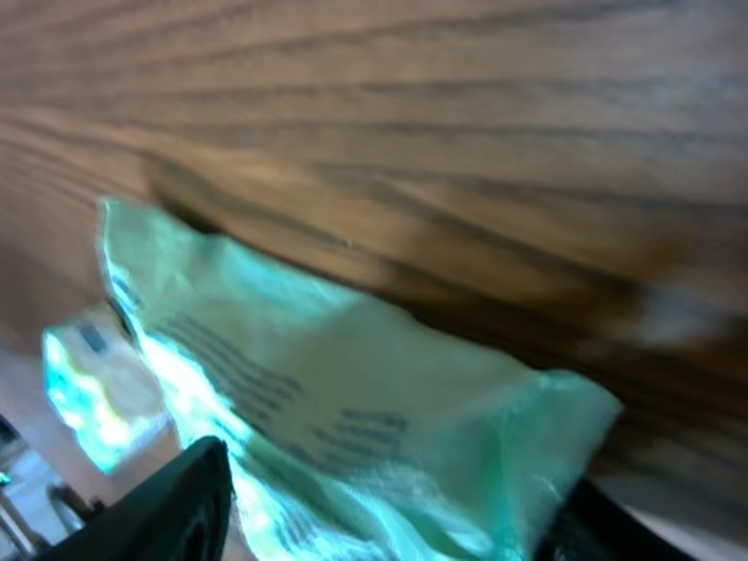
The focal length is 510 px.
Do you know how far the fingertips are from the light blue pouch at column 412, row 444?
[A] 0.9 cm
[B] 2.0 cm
[B] 2.0 cm

